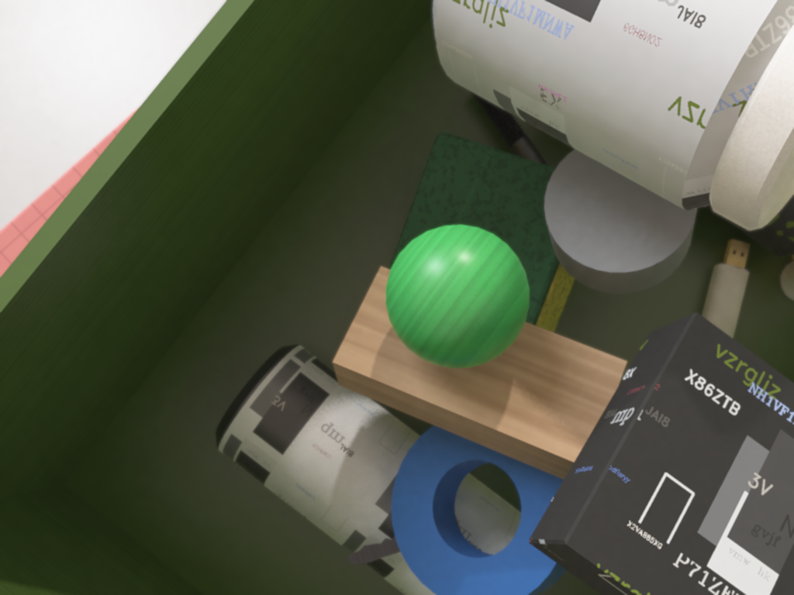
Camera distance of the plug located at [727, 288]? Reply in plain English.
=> I'd estimate 384 millimeters.
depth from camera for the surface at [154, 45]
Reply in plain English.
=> It's roughly 1275 millimeters from the lens.
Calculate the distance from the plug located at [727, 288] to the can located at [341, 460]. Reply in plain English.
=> About 183 millimeters apart.
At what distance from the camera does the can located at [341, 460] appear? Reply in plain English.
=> Its depth is about 334 millimeters.
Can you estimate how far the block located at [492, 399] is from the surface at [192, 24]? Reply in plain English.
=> I'd say 1137 millimeters.
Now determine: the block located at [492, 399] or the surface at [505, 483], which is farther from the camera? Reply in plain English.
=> Probably the surface at [505, 483].
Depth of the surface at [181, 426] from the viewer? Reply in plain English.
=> Somewhere near 388 millimeters.
